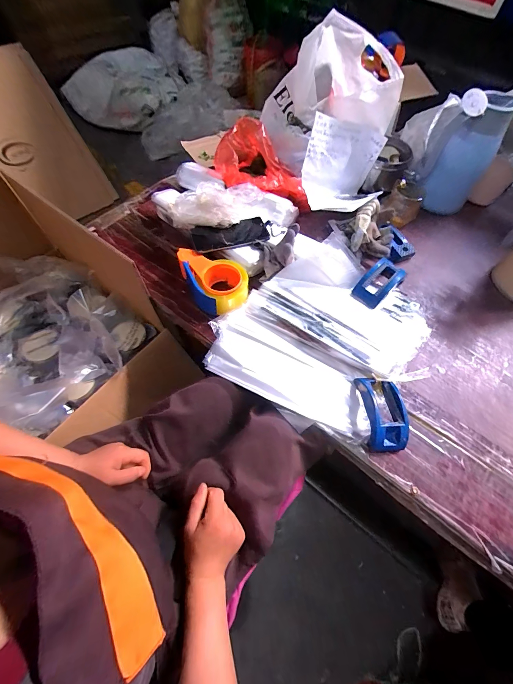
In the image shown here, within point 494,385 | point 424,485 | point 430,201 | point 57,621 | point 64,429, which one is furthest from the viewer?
point 430,201

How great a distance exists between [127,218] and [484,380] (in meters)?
0.910

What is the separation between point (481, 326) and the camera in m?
0.595

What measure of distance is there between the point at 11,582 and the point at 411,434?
20.78 inches

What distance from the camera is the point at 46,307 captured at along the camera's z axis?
793mm

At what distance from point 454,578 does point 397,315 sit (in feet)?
2.781

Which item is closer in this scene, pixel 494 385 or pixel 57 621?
pixel 57 621

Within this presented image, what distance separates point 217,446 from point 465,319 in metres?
0.585

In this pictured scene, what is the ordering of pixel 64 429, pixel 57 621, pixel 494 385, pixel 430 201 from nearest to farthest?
pixel 57 621
pixel 494 385
pixel 64 429
pixel 430 201

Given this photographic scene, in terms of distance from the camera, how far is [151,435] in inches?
20.34

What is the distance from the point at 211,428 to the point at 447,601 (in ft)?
2.980

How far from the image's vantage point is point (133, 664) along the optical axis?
7.75 inches

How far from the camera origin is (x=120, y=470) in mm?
468

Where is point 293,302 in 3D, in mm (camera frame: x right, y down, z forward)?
(74, -80, 565)

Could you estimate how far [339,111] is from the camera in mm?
721

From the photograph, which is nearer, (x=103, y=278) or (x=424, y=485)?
(x=424, y=485)

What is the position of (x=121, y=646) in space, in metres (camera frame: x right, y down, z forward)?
(-0.094, 0.211, 0.197)

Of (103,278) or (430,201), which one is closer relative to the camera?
(430,201)

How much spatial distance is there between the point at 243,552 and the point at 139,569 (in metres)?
0.220

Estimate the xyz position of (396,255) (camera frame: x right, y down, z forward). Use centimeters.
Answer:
(33.5, -20.7, 66.9)

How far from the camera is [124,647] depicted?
0.650ft

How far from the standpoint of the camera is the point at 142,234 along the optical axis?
730 mm

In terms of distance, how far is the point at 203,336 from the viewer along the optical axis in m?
0.589
